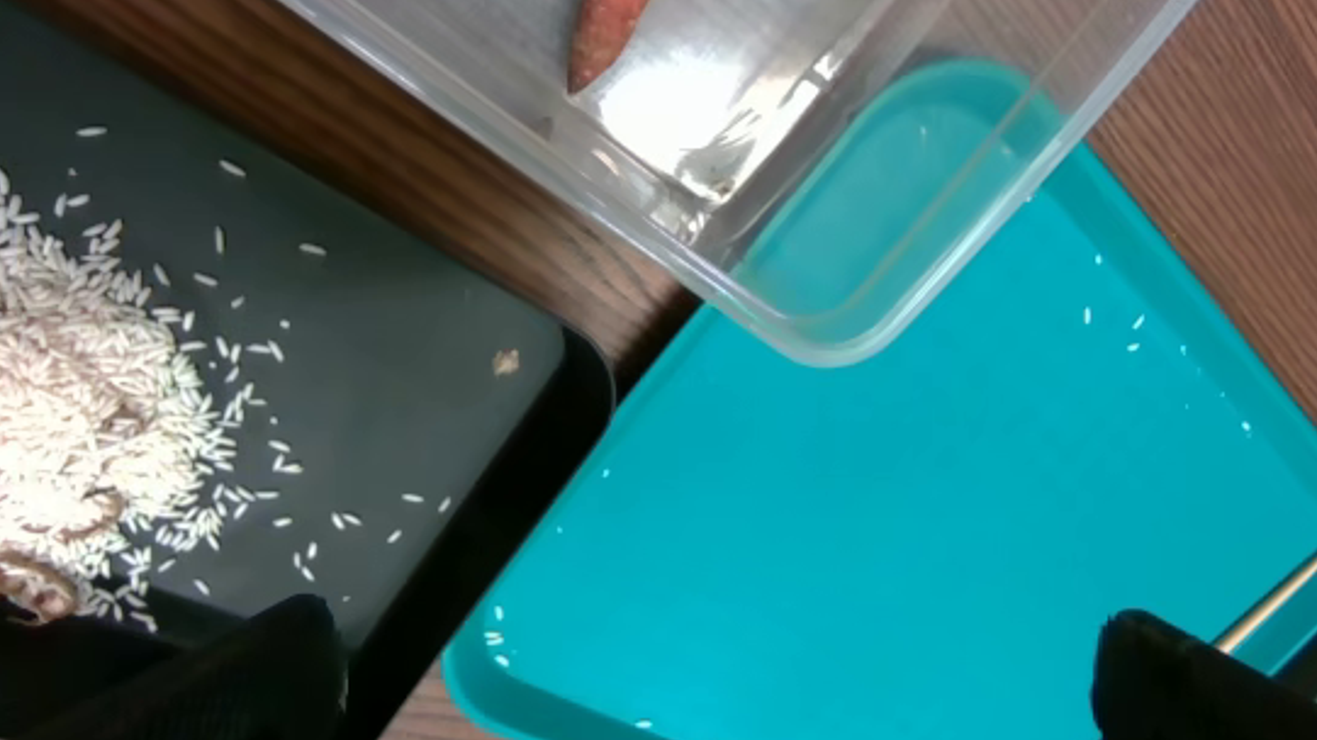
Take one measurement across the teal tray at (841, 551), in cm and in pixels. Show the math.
Physical size ≈ 34.8 cm
Edges: (506, 735), (1252, 355)
Size in the image = √((1252 − 506)² + (735 − 355)²) = 837 px
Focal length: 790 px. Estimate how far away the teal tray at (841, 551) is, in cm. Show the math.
Depth = focal length × physical size ÷ size in the image = 790 × 34.8 ÷ 837 = 32.8 cm
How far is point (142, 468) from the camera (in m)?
0.234
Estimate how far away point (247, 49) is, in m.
0.207
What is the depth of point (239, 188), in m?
0.216
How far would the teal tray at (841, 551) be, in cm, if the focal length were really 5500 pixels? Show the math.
Depth = focal length × physical size ÷ size in the image = 5500 × 34.8 ÷ 837 = 228.7 cm
